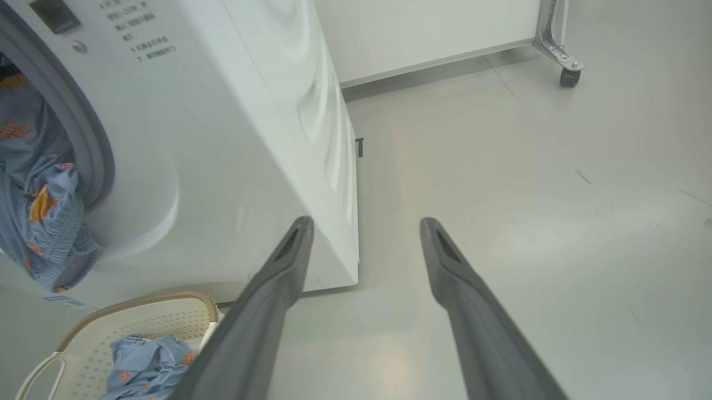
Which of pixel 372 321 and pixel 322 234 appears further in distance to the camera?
pixel 372 321

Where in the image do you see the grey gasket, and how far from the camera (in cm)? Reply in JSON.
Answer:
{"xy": [94, 149], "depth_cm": 23.6}

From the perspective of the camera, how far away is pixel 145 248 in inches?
12.99

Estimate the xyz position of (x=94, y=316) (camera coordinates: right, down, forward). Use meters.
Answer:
(-0.376, 0.175, 0.389)

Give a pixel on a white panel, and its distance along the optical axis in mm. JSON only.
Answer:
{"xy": [416, 27], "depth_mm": 686}

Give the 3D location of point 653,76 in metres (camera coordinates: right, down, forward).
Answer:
(0.707, -0.283, 0.603)

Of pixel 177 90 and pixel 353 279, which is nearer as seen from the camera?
pixel 177 90

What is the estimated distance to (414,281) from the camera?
444mm

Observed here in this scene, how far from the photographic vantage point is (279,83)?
26.6cm

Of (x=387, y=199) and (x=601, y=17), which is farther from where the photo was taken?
(x=601, y=17)

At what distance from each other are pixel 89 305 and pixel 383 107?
0.796m

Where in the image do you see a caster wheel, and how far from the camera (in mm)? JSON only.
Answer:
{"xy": [567, 74], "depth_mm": 645}

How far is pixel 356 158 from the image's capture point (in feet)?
2.225

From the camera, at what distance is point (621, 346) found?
0.320 m

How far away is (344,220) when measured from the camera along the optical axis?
41.9 centimetres

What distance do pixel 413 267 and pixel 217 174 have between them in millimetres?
339

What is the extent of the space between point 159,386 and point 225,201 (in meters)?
0.305

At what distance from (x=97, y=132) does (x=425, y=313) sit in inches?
17.12

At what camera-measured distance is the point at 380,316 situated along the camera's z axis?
42.1cm

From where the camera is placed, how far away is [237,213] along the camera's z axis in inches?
11.31
